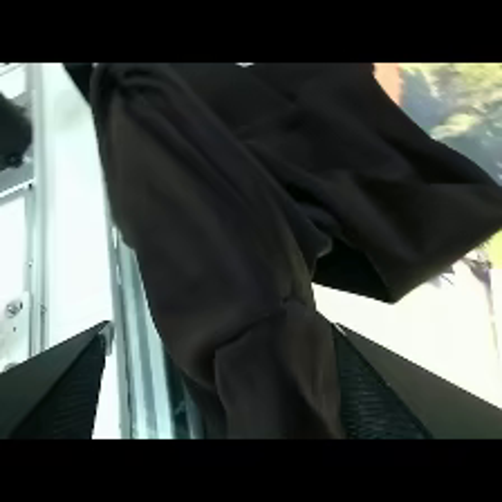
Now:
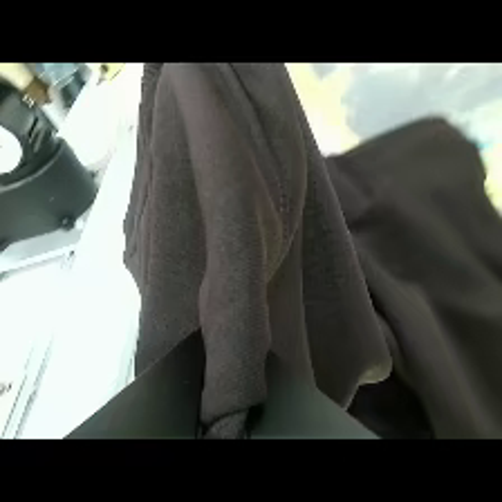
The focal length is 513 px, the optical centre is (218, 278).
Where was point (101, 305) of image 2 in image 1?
[80, 230]
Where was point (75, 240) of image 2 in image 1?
[31, 175]
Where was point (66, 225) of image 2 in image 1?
[14, 162]
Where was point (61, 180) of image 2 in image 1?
[6, 118]
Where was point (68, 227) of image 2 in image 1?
[16, 164]
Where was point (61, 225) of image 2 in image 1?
[10, 163]
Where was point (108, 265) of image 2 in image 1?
[72, 193]
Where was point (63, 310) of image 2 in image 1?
[44, 240]
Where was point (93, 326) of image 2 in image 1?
[78, 249]
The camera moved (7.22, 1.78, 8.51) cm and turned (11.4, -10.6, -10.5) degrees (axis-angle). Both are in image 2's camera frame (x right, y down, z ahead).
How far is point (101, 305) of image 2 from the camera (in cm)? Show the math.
Same point in image 1: (80, 230)
Lens distortion: small
With the camera's turn undone = (80, 230) rotated by (-11.4, 10.6, 10.5) degrees = (179, 317)
Shift in x = 179 − 101 = 78 px
Pixels from centre = 179 − 218 = -39 px
Depth = (focal length × move right − pixels from centre × move ahead) ÷ shift = (513 × 7.22 − (-39) × 8.51) ÷ 78 = (3703.86 − (-331.89)) ÷ 78 = 4035.75 ÷ 78 = 51.7 cm
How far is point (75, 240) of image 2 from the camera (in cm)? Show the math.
Same point in image 1: (31, 175)
Lens distortion: small
With the camera's turn undone = (31, 175) rotated by (-11.4, 10.6, 10.5) degrees = (147, 259)
Shift in x = 147 − 75 = 72 px
Pixels from centre = 147 − 218 = -71 px
Depth = (focal length × move right − pixels from centre × move ahead) ÷ shift = (513 × 7.22 − (-71) × 8.51) ÷ 72 = (3703.86 − (-604.21)) ÷ 72 = 4308.07 ÷ 72 = 59.8 cm
